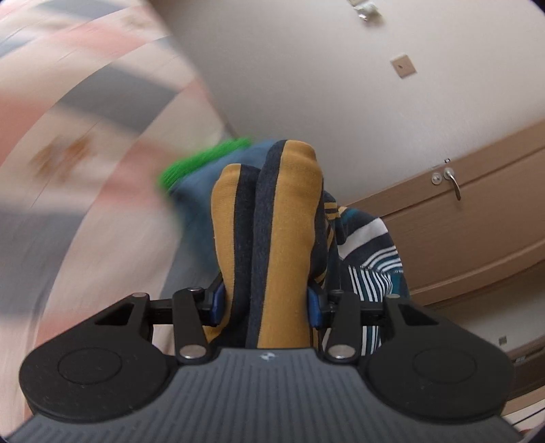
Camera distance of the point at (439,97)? ~0.886 meters
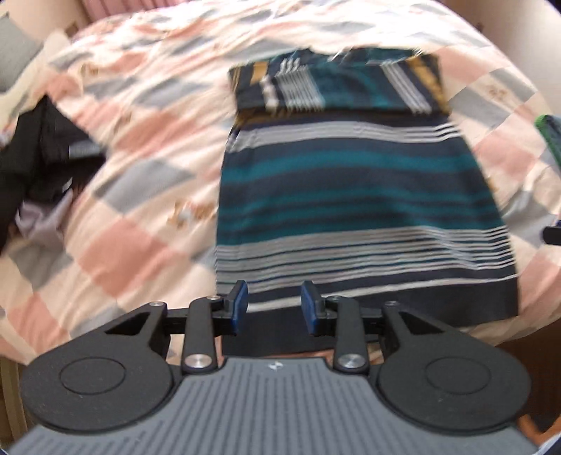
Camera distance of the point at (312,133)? ~0.413 meters
